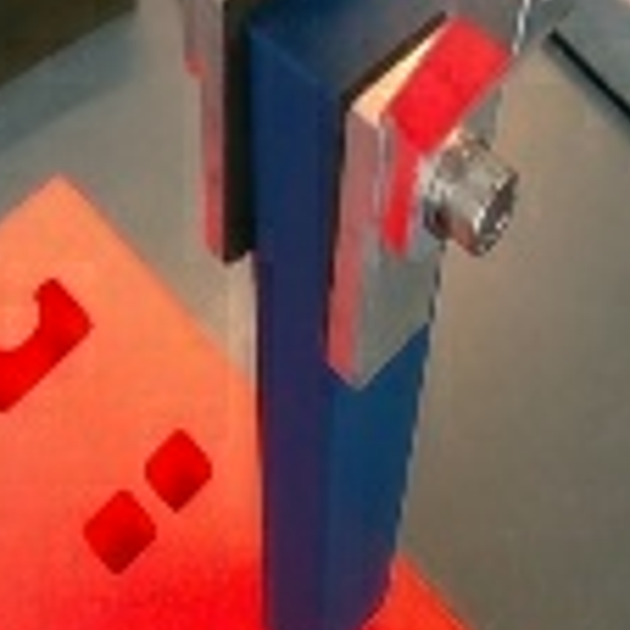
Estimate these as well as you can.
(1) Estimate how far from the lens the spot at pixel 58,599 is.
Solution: ~10.2 inches.
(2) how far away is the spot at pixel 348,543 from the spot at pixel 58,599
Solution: ~4.6 inches.
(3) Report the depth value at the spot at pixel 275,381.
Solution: ~6.3 inches.
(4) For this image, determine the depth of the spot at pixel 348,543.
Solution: ~7.3 inches.
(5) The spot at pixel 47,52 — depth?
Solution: ~17.8 inches.
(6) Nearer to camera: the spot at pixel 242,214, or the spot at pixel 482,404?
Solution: The spot at pixel 242,214.
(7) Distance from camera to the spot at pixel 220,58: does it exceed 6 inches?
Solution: No.
